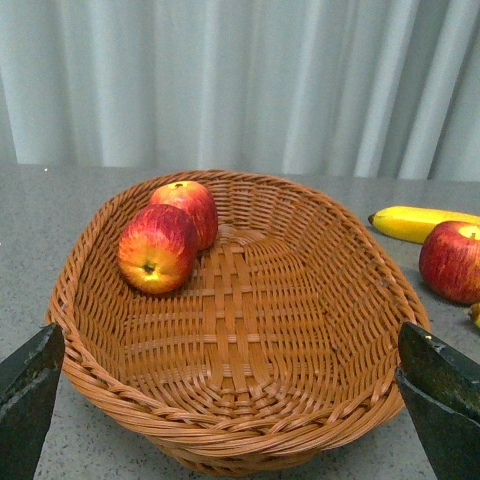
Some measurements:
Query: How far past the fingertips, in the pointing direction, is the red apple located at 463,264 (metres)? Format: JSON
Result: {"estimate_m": 0.200}
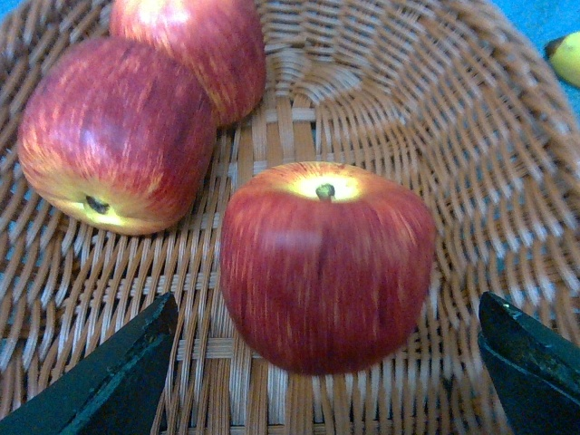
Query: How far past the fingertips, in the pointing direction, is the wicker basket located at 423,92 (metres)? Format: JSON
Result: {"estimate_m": 0.123}
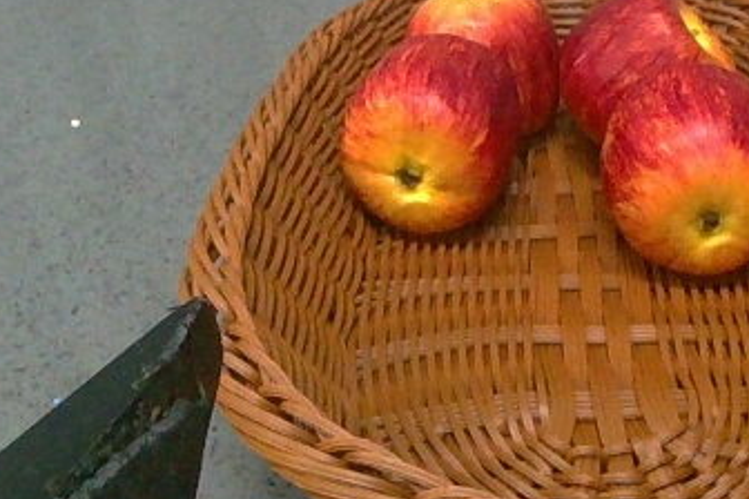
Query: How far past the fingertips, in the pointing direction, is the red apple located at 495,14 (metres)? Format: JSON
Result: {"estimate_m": 0.259}
